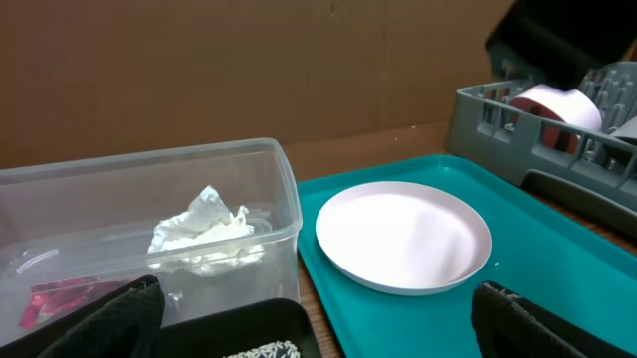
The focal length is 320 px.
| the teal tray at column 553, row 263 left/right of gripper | Right. |
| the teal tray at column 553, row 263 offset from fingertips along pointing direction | 7.3 inches. |
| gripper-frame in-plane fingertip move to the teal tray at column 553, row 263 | Right: 9.4 inches, then down: 5.8 inches. |
